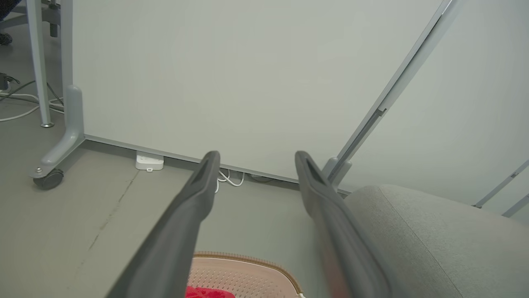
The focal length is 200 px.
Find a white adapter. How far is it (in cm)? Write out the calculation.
Pixel: (149, 162)
Opposite edges: (136, 160), (162, 165)
Span in pixels = √((162 − 136)² + (165 − 160)²) = 26 px
Actual span ≈ 9.4 cm
Distance from the camera = focal length × actual span / span in pixels = 200 × 9.4 / 26 = 72.3 cm
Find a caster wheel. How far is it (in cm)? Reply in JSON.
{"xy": [46, 182], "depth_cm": 53.1}
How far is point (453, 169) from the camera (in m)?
1.022
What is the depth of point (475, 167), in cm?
103.9
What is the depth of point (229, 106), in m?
0.686
